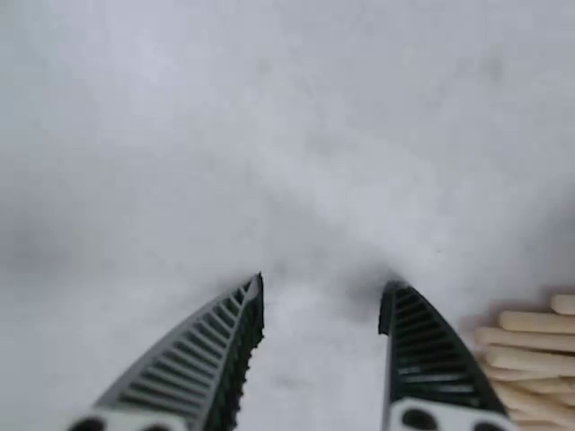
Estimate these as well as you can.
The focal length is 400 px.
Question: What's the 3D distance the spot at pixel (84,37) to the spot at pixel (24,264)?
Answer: Around 7.4 cm, point to point.

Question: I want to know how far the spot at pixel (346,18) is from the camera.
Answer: Somewhere near 10.8 cm.

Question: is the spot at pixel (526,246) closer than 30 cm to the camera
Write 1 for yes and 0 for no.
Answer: 1

